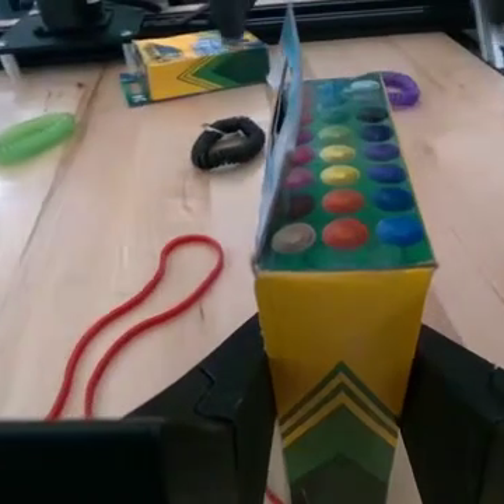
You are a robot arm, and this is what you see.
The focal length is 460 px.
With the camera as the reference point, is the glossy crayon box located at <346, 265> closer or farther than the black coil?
Closer.

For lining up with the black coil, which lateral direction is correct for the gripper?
Left.

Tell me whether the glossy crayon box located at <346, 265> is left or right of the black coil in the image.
Right.

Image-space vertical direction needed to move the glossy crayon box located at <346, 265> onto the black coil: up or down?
Up.

